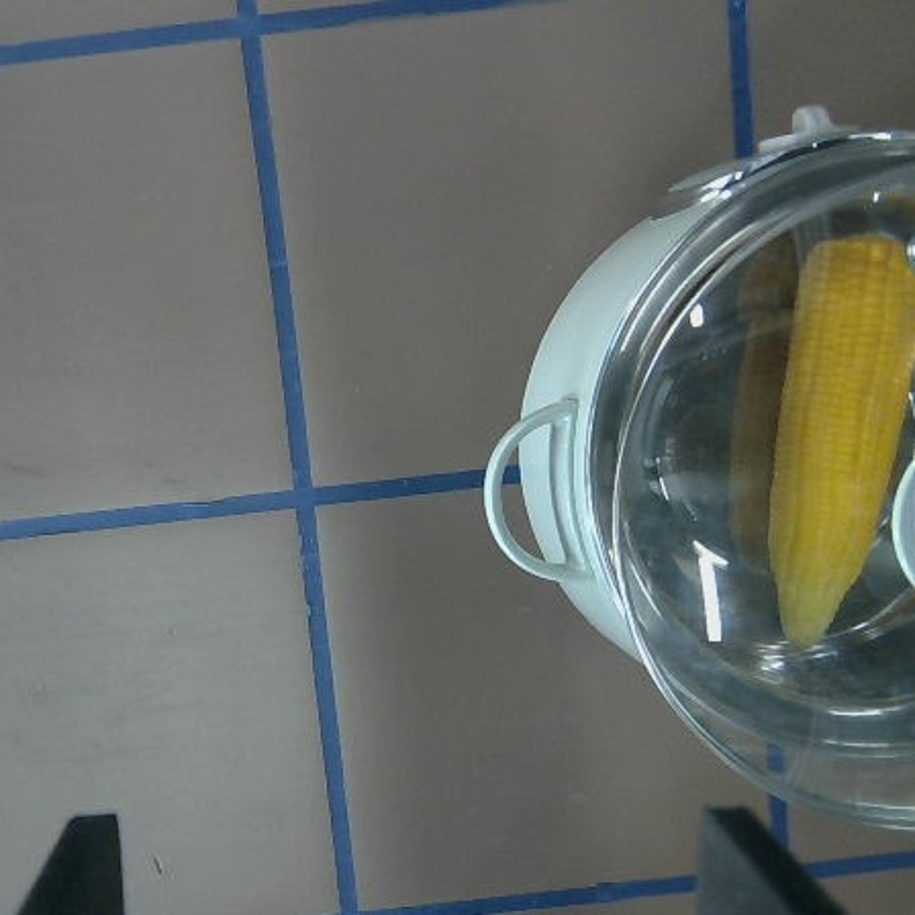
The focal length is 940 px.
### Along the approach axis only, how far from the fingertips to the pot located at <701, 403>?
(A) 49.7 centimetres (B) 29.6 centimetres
(B)

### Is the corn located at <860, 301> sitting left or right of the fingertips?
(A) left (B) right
(B)

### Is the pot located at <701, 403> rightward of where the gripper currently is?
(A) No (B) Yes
(B)

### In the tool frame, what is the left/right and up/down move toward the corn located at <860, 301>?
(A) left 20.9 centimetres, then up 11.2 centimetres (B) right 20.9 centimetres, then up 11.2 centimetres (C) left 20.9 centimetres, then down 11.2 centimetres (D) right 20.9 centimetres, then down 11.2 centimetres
(B)

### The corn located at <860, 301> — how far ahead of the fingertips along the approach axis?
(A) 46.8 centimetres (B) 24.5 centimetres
(B)

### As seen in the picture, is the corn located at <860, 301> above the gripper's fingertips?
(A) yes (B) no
(A)

